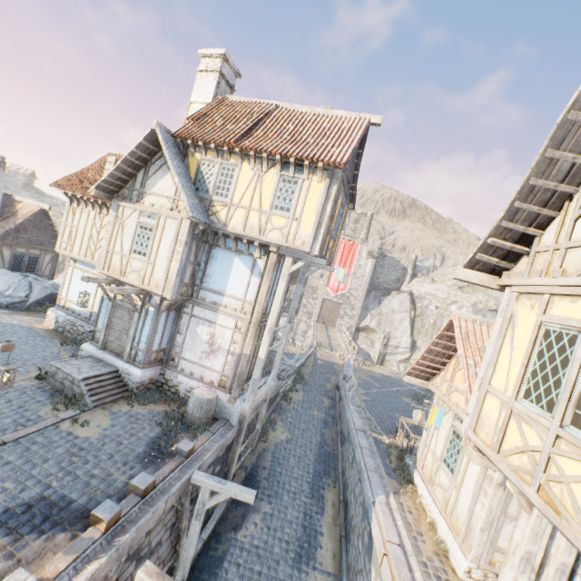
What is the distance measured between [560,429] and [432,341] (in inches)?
248

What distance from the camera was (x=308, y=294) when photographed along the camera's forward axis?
45.3m

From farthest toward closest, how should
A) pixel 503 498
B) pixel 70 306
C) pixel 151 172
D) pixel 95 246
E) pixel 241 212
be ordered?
pixel 70 306 > pixel 95 246 > pixel 151 172 > pixel 241 212 > pixel 503 498

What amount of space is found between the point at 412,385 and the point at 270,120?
2237 cm

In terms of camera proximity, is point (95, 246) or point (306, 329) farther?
point (306, 329)

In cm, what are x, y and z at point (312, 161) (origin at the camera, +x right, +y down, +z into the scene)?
(74, -429, 962)

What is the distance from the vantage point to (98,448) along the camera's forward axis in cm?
803

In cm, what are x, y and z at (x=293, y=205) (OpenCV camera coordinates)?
(11, -297, 1018)

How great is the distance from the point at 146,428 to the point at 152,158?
9961 millimetres

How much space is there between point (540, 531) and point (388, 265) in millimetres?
44371

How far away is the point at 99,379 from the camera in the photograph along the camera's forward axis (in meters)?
10.3

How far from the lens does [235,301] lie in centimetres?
1130

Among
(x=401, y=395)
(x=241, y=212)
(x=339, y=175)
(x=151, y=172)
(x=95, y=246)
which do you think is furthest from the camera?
(x=401, y=395)

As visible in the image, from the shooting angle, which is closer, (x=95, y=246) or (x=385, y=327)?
(x=95, y=246)

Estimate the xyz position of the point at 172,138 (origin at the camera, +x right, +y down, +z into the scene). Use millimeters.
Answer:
(-4546, -5836, 11148)

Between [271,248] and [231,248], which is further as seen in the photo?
[231,248]

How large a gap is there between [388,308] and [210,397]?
128ft

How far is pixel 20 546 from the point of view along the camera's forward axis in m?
5.24

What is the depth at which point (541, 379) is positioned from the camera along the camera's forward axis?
4344 millimetres

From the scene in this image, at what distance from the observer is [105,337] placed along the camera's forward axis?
1184 centimetres

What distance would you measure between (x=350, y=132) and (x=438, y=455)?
1187 cm

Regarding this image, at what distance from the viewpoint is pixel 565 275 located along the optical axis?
441 centimetres

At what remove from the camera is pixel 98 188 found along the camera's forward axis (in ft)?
37.6
